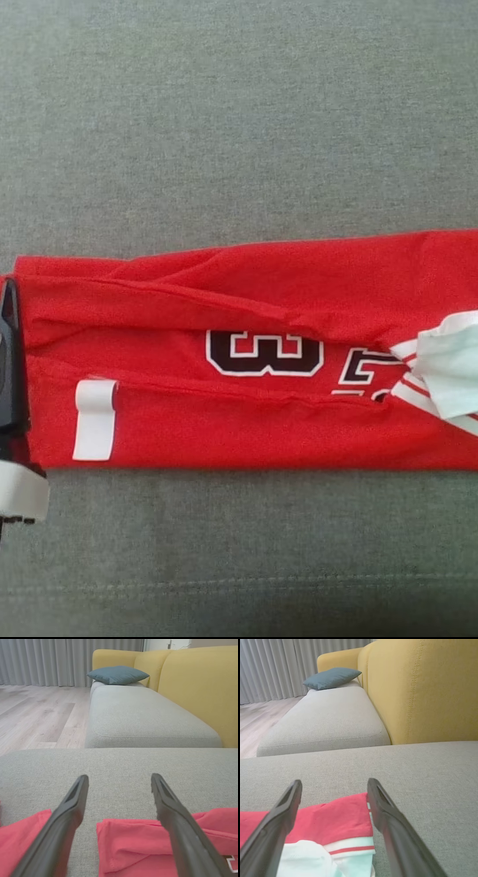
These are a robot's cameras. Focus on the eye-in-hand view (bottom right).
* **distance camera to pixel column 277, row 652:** 311 cm
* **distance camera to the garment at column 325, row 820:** 19 cm
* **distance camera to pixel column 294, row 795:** 9 cm
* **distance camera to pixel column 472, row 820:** 24 cm
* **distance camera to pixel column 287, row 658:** 319 cm
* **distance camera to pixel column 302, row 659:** 323 cm
